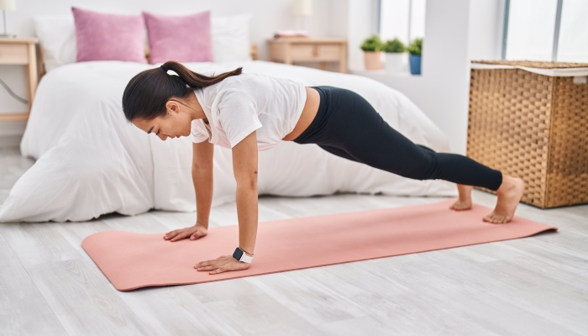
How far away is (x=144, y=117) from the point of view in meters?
1.83

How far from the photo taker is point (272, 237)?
2.34 meters

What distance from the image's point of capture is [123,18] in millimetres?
4418

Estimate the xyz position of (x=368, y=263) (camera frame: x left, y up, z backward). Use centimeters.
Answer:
(-25, -32, -209)

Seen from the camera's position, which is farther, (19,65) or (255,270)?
(19,65)

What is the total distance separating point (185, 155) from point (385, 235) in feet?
3.10

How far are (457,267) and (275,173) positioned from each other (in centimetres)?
114

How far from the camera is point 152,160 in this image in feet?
8.87

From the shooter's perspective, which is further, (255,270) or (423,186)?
(423,186)

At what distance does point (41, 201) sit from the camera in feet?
8.11

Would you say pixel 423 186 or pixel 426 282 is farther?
pixel 423 186

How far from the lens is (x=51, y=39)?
171 inches

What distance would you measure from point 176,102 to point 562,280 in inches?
51.2

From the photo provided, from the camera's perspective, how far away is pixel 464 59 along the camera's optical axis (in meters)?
3.72

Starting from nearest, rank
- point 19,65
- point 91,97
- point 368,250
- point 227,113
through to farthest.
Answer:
1. point 227,113
2. point 368,250
3. point 91,97
4. point 19,65

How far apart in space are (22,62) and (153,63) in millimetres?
862

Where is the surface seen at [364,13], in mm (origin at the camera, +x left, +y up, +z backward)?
(-581, 1277, -5227)

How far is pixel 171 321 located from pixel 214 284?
28 cm

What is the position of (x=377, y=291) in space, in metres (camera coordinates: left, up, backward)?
(-0.24, -0.36, -1.84)

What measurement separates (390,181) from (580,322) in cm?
157

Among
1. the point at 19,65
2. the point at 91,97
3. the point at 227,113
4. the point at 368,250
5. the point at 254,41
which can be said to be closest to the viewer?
the point at 227,113

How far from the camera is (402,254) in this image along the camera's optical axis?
219 cm

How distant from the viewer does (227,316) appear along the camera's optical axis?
163 centimetres
